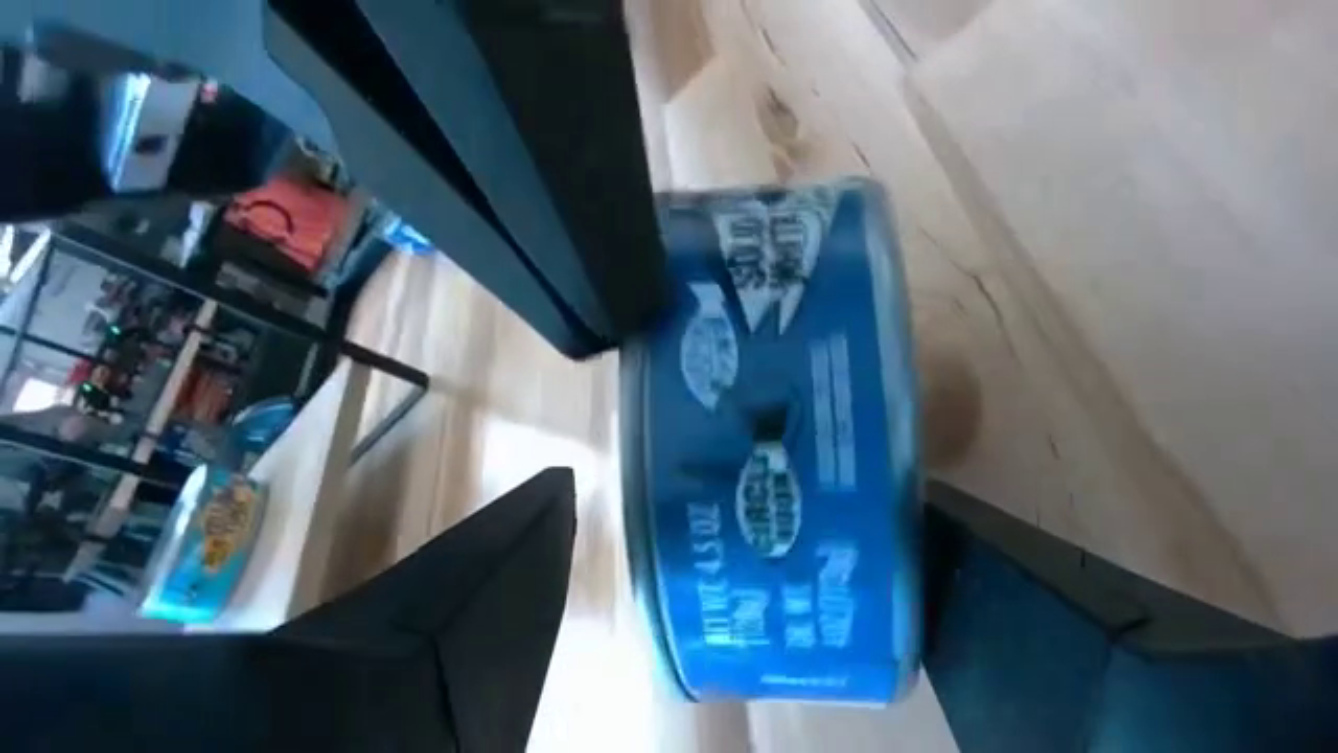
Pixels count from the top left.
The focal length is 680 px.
Input: Give me the signed offset of the blue label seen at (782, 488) from the camera along each of the axes x right, y down, z forward, in mm.
Output: (13, 12, 77)
